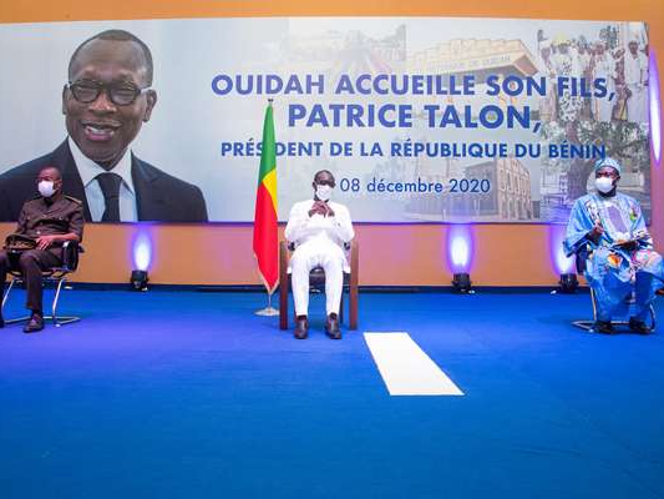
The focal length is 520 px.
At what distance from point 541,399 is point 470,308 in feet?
9.73

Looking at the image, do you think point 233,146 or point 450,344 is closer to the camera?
point 450,344

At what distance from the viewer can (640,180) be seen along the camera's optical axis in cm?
640

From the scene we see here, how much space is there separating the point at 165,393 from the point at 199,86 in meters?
5.09

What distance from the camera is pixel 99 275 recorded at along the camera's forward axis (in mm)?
6450

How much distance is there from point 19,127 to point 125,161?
1443 millimetres

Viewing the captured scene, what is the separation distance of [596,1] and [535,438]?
6599mm

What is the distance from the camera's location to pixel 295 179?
6320 mm

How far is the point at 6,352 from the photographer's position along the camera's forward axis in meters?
2.82

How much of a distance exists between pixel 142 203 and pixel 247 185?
1285 millimetres

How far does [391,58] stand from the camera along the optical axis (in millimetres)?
6364

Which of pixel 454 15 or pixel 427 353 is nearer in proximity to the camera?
pixel 427 353

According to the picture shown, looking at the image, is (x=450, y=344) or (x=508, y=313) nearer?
(x=450, y=344)

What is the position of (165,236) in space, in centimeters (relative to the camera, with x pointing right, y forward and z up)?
(-204, 640, 16)

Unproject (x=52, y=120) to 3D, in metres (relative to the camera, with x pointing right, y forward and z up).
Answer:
(-3.42, 6.39, 1.58)

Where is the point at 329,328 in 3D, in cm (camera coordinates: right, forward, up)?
(-2, 341, -51)

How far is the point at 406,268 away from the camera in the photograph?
21.0 feet

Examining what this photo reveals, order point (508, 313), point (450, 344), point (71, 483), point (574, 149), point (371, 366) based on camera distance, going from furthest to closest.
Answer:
point (574, 149) → point (508, 313) → point (450, 344) → point (371, 366) → point (71, 483)

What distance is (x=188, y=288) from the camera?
641 centimetres

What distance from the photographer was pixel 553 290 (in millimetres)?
6357

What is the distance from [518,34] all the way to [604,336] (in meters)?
4.31

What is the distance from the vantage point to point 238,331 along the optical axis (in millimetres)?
3645

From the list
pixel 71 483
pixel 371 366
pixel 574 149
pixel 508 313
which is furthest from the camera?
pixel 574 149
